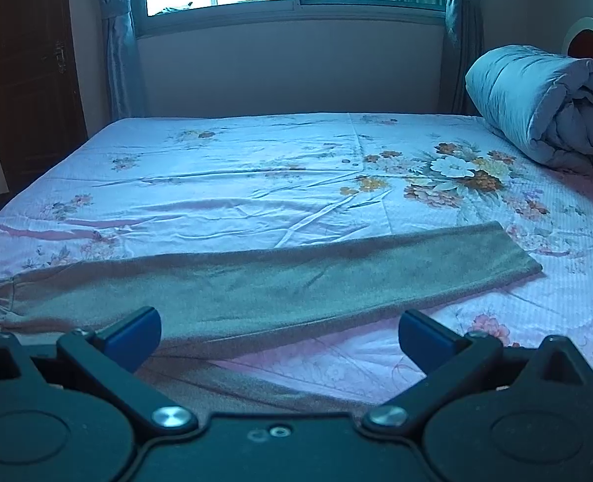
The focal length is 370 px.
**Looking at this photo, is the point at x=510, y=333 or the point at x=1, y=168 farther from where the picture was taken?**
The point at x=1, y=168

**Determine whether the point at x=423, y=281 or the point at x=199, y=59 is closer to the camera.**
The point at x=423, y=281

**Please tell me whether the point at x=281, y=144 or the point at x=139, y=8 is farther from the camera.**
The point at x=139, y=8

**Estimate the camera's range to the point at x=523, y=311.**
17.2 inches

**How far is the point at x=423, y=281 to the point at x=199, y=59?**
64.2 inches

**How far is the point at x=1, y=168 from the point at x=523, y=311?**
115.3 inches

